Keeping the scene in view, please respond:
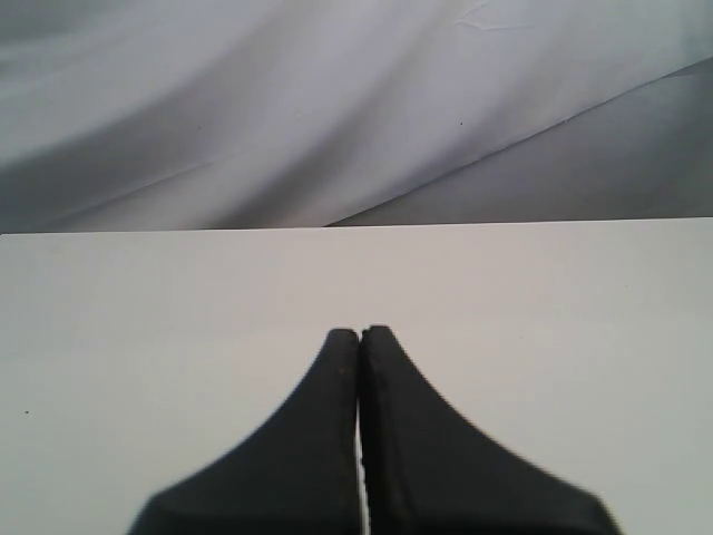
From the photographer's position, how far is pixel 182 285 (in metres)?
0.587

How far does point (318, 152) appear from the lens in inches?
37.01

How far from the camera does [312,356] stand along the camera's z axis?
468mm

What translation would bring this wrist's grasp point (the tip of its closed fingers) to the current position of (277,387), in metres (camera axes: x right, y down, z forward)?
(-0.062, 0.082, 0.315)

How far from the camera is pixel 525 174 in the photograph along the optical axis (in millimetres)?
972

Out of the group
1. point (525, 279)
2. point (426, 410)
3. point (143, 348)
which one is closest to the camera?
point (426, 410)

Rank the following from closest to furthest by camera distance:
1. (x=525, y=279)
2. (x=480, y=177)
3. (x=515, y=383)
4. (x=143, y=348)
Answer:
1. (x=515, y=383)
2. (x=143, y=348)
3. (x=525, y=279)
4. (x=480, y=177)

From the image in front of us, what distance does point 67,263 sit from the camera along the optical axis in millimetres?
645

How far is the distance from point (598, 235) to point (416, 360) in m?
0.330

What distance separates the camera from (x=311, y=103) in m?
0.909

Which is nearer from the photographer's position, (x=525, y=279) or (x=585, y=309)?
(x=585, y=309)

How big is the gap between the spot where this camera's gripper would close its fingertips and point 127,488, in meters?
0.302

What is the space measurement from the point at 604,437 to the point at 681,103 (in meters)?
0.757

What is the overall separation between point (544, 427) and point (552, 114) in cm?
67.2

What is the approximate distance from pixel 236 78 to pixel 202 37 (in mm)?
80

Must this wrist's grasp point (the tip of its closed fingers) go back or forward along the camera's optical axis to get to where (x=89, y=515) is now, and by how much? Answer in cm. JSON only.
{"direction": "forward", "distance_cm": 21.6}

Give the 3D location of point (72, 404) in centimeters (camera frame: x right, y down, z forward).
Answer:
(-21.6, 12.4, 42.5)

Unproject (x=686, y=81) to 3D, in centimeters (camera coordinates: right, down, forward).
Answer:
(54.6, -26.4, 91.0)

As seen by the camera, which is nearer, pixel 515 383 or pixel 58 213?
pixel 515 383

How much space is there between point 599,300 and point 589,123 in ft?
1.670

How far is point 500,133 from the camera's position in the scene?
3.073 feet

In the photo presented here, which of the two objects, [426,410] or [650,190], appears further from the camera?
[650,190]

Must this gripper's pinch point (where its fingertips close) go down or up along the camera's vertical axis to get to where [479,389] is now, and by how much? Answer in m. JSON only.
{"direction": "down", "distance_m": 0.081}

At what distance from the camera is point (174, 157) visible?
37.28 inches

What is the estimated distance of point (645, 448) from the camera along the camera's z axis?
1.205 ft

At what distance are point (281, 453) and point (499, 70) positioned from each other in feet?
3.008

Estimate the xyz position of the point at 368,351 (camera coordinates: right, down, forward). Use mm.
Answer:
(3, 20, 103)
